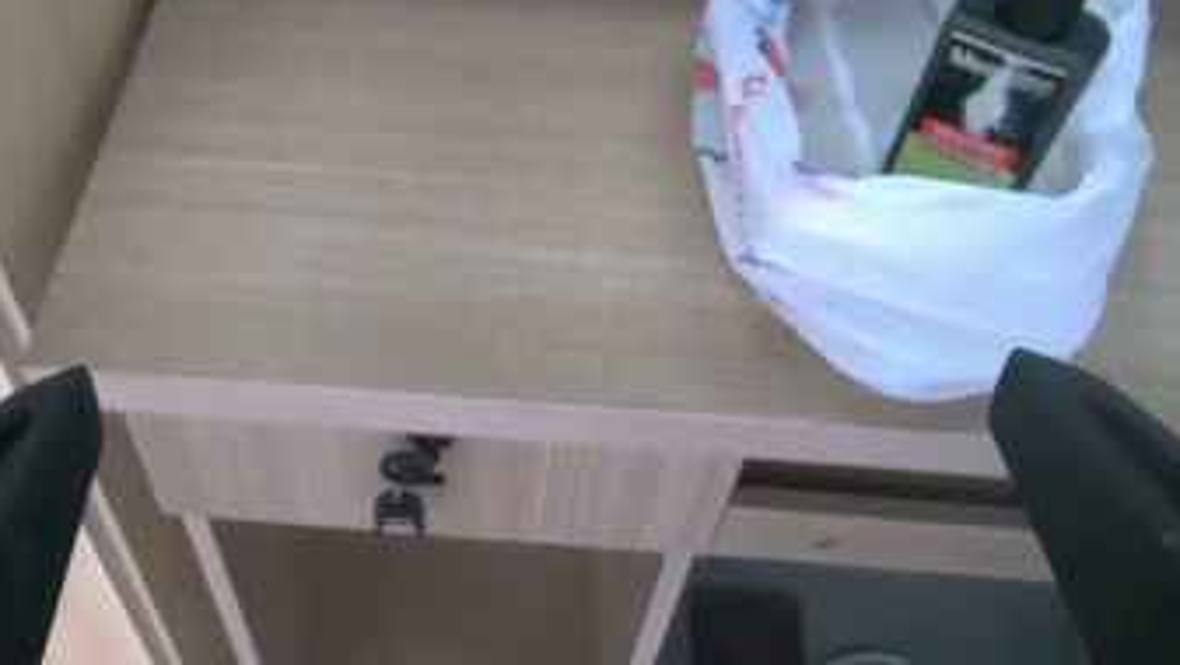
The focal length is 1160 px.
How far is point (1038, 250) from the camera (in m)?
0.428
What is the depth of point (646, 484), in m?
0.554
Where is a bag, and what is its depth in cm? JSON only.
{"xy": [929, 274], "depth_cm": 43.5}
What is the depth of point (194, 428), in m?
0.541
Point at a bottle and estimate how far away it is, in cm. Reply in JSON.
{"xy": [1020, 43], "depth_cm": 46.7}
